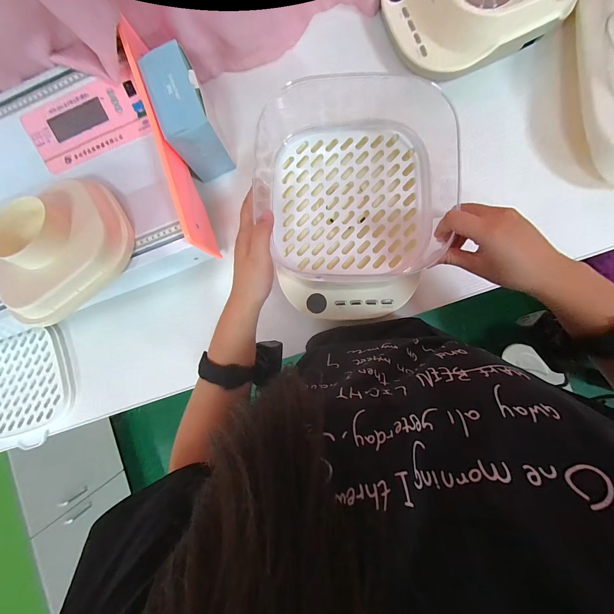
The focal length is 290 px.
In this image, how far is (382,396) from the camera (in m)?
0.23

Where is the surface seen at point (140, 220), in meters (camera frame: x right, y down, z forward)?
(-0.278, -0.144, 0.481)

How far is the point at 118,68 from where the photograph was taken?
440 millimetres

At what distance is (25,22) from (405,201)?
61.6 centimetres

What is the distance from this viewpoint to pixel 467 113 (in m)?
0.55

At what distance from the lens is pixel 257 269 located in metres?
0.31

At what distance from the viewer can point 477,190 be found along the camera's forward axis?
0.58 m

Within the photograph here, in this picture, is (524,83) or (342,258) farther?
(524,83)

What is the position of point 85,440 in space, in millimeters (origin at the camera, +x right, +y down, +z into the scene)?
(-993, 598, 1290)

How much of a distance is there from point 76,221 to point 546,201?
798 millimetres

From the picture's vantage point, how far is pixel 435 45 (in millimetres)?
473

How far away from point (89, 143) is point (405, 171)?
0.55 meters

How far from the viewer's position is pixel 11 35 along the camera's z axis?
17.20 inches

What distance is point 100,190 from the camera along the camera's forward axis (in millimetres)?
480

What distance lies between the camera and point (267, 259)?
0.31 metres

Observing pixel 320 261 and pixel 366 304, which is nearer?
pixel 320 261

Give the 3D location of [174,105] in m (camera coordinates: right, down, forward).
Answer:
(-0.198, -0.301, 0.430)

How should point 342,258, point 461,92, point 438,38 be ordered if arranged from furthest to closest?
point 461,92 → point 438,38 → point 342,258

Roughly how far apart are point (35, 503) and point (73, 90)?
1400mm

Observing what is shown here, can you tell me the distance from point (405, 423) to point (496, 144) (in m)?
0.59

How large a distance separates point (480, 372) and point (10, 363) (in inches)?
32.90

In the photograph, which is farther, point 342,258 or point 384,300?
point 384,300

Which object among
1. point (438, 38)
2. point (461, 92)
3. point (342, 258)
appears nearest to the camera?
point (342, 258)
